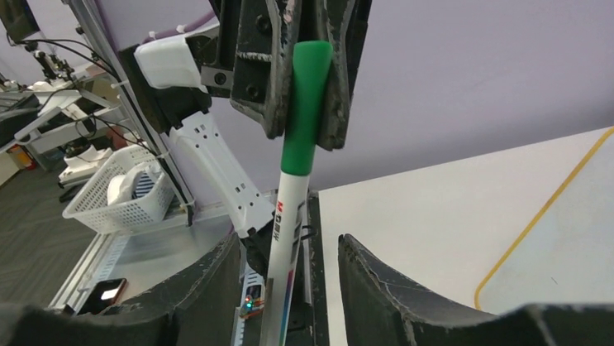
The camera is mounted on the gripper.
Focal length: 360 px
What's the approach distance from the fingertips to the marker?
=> The forward offset of the marker from the gripper's fingertips along the gripper's axis is 0.021 m.
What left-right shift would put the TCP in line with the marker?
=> Relative to the jaws, the side-to-side position of the marker is 0.008 m right.
